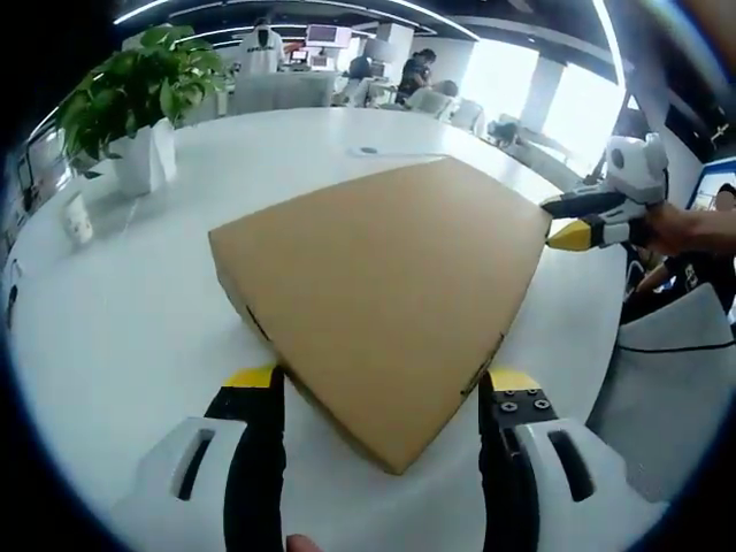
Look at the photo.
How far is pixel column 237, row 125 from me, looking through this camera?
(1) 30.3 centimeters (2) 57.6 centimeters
2
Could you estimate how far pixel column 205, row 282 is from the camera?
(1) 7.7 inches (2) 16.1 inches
1
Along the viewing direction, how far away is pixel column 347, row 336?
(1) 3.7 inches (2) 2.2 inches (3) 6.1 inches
1
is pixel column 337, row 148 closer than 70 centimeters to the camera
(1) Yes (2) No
1
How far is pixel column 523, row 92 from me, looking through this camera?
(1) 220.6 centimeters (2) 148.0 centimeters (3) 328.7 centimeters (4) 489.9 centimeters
3
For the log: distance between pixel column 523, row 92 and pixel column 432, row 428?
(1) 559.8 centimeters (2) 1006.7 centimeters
1
